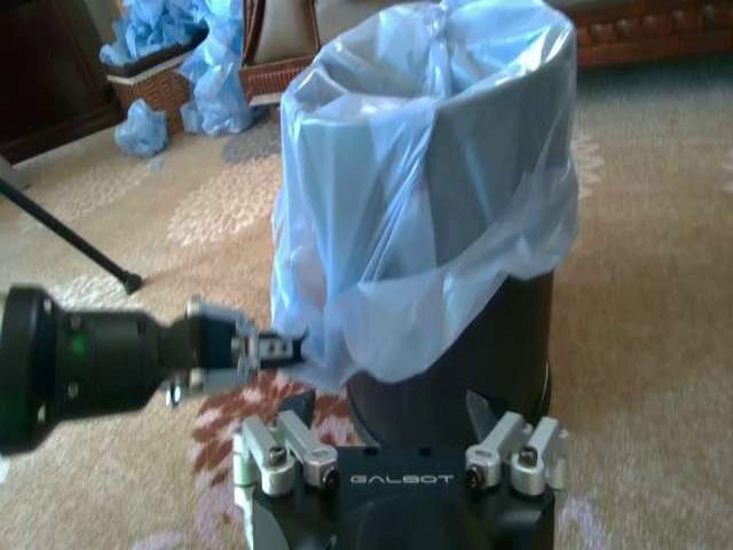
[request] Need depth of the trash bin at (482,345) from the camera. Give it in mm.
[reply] 289
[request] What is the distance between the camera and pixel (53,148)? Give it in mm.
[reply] 1710
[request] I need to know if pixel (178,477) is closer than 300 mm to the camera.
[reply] no
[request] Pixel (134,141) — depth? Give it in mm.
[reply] 1230
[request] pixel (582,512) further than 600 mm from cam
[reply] no
